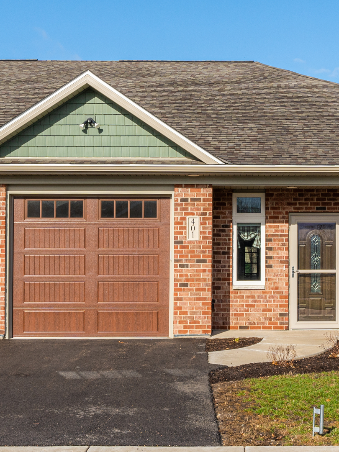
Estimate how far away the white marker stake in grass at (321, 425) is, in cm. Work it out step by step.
Edges: (320, 404), (319, 434)
True size ~ 26.4 cm
Apparent size = sqrt((320 - 319)**2 + (434 - 404)**2) = 30 px
Focal length ~ 530 px
Depth = focal length * true size / apparent size = 530 * 26.4 / 30 = 466.4 cm
